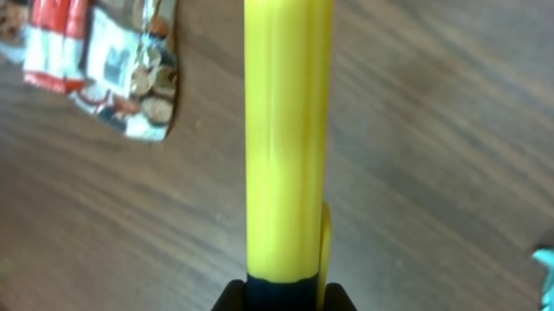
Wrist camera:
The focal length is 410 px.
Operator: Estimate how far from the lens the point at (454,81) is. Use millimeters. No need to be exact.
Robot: I'd say 201 millimeters.
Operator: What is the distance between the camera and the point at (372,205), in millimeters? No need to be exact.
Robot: Depth: 223 millimeters.
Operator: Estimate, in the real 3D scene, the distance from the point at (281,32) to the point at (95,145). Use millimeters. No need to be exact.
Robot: Estimated: 259 millimeters.
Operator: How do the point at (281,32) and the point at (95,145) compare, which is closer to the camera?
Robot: It's the point at (281,32).
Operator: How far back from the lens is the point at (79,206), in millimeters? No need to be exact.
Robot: The depth is 300 millimeters.
